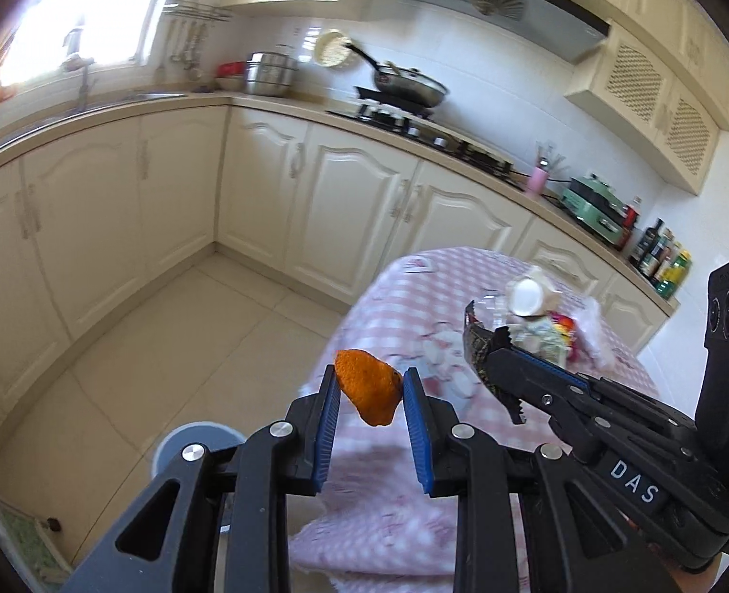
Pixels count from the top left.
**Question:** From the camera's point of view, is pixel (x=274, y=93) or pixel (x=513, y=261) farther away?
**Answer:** Pixel (x=274, y=93)

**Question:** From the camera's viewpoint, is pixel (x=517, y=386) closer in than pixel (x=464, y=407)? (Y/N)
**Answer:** Y

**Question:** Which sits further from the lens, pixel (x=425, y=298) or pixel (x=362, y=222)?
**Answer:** Pixel (x=362, y=222)

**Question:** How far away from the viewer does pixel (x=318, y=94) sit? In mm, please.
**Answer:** About 1313 mm

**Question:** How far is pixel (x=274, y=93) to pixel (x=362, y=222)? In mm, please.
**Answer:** About 893 mm

